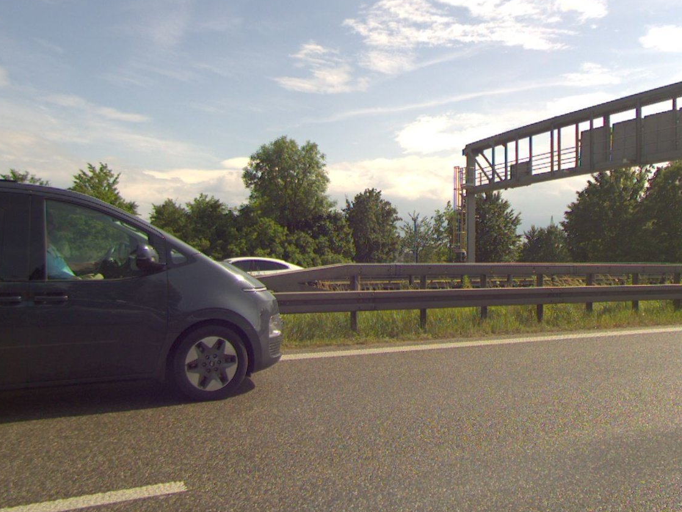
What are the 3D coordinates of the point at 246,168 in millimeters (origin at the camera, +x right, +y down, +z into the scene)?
(-5787, -5230, 37338)

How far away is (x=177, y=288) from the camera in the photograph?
569 cm

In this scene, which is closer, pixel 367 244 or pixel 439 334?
pixel 439 334

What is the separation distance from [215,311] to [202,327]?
7.2 inches

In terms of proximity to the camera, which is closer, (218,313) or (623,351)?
(218,313)

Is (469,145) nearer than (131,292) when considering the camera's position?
No

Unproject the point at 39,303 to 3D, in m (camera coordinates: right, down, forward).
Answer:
(-2.50, 0.38, 5.09)

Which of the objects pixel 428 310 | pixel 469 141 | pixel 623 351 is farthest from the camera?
pixel 469 141

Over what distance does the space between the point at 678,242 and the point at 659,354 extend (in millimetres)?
47339

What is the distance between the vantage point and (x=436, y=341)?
350 inches

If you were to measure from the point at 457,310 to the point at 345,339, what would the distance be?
315 centimetres

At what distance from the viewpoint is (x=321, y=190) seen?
37.6 m

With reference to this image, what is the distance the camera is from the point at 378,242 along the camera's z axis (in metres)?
52.6

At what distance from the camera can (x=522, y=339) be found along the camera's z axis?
30.2ft

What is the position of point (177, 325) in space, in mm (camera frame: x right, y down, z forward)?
(-1552, 639, 5793)

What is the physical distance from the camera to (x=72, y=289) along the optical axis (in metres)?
5.23

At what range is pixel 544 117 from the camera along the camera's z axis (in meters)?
30.4

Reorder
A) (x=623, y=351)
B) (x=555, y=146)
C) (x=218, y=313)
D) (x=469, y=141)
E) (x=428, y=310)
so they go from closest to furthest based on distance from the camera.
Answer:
(x=218, y=313) → (x=623, y=351) → (x=428, y=310) → (x=555, y=146) → (x=469, y=141)

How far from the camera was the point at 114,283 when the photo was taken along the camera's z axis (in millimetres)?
5378

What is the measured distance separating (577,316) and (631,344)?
2627mm

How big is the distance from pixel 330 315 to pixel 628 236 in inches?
1670

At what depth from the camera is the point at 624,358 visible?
7.66m

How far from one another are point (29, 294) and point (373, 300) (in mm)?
5516
